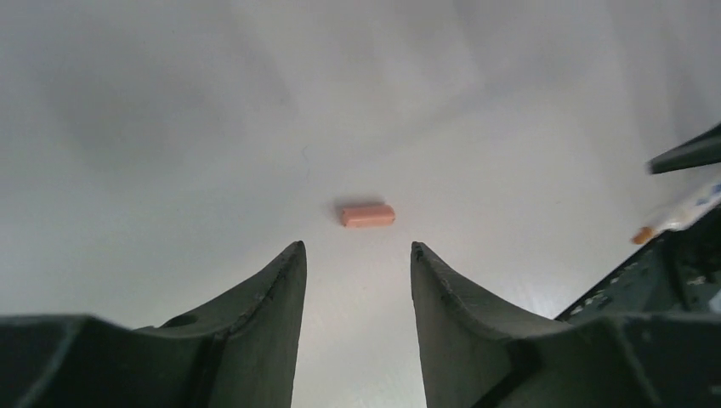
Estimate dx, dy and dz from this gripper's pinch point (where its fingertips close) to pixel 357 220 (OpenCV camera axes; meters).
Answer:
(-0.001, -0.009, 0.067)

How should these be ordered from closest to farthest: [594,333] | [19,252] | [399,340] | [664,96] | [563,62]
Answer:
[594,333], [19,252], [399,340], [563,62], [664,96]

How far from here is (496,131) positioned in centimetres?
25.8

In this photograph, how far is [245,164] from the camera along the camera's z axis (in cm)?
19.9

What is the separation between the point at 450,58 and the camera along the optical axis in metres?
0.242

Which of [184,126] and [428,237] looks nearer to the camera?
[184,126]

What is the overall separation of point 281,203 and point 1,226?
0.410ft

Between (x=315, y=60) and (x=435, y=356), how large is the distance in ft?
0.584

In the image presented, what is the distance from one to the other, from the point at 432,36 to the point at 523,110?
0.289ft

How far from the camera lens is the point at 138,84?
0.589 feet

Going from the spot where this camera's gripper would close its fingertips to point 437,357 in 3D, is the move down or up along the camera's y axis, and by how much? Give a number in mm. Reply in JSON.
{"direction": "down", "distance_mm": 17}

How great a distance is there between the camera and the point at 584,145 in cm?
29.0

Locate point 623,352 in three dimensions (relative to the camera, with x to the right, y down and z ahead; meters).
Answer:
(0.023, 0.013, 0.032)

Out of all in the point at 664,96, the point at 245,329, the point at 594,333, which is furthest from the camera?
the point at 664,96

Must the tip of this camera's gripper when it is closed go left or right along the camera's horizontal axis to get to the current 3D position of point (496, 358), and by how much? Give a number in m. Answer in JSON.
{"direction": "right", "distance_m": 0.020}

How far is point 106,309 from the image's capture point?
0.588 ft

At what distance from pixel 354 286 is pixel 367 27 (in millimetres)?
158

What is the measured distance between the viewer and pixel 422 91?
0.775ft

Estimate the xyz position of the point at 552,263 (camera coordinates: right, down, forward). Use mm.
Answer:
(148, 45, 283)

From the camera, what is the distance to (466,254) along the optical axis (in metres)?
0.254

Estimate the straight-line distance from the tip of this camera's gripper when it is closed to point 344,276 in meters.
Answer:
0.078

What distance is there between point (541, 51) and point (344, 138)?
0.558 ft

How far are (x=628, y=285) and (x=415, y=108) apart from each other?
24.9 cm

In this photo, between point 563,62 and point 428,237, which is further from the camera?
point 563,62

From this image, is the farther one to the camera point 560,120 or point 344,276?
point 560,120

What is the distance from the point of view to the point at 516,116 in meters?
0.264

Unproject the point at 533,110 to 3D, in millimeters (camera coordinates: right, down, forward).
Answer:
(127, -71, 270)
